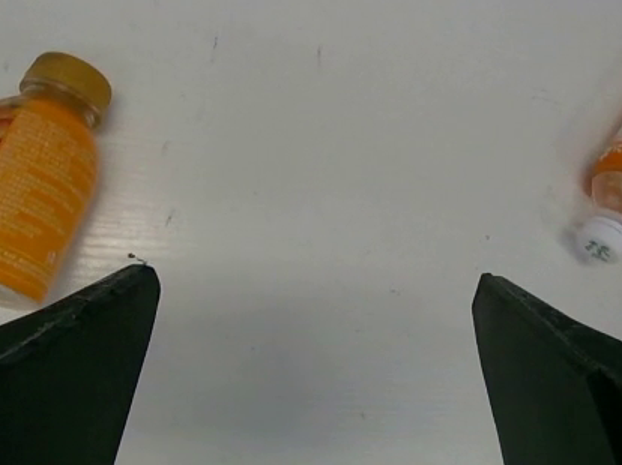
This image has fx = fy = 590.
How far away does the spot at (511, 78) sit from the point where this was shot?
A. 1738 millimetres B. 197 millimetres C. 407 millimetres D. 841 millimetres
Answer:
C
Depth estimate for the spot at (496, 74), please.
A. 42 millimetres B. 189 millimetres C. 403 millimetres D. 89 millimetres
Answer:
C
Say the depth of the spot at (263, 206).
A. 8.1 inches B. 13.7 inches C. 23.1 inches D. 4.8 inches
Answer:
B
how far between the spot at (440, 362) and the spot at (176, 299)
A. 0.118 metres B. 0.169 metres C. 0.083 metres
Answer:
B
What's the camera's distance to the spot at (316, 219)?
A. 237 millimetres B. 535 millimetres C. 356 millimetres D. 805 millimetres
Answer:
C
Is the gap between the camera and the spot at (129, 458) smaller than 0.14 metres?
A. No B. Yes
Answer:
A
